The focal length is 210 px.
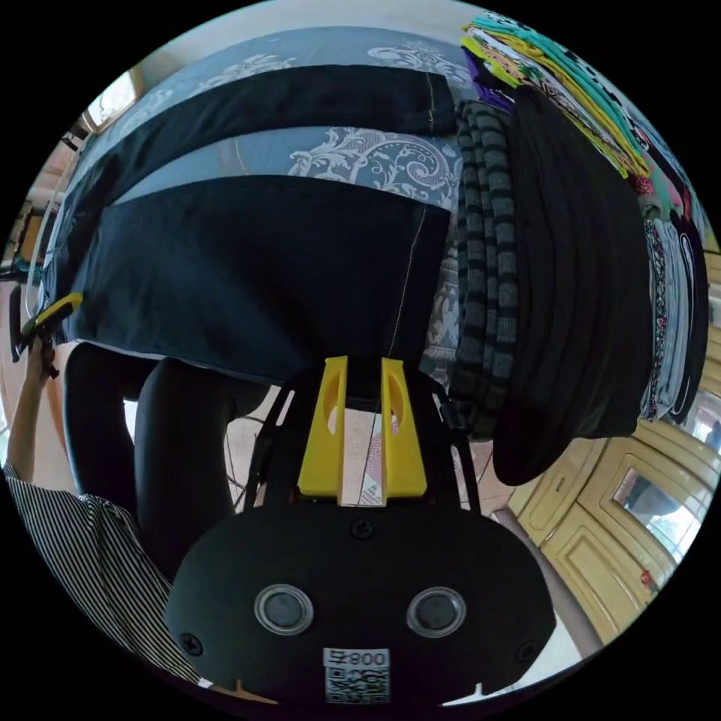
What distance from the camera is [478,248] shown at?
0.553ft

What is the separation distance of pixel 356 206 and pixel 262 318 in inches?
6.42

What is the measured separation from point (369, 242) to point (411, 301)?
0.080m

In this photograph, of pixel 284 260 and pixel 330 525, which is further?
pixel 284 260

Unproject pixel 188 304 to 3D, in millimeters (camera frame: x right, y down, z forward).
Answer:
(-212, -76, 197)

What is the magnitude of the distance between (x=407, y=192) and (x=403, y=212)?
41 mm

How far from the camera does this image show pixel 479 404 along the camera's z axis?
7.37 inches

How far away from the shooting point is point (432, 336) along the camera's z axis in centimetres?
23.7

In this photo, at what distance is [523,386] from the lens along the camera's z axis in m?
0.152

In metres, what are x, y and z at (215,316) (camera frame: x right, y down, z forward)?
(-0.172, -0.059, 0.205)

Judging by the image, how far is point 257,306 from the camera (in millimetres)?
210

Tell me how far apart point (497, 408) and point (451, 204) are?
0.249 metres

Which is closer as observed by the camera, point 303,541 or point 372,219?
point 303,541

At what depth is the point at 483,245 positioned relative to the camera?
16.7cm

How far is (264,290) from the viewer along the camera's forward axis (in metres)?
0.207

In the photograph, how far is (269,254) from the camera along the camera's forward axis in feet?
0.655

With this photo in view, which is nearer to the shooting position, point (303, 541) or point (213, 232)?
point (303, 541)

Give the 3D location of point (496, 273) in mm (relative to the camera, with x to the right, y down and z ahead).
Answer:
(126, -88, 162)

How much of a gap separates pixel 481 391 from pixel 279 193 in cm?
30.9

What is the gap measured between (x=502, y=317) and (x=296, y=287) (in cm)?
20.6

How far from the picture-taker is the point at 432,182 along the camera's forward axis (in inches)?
7.92
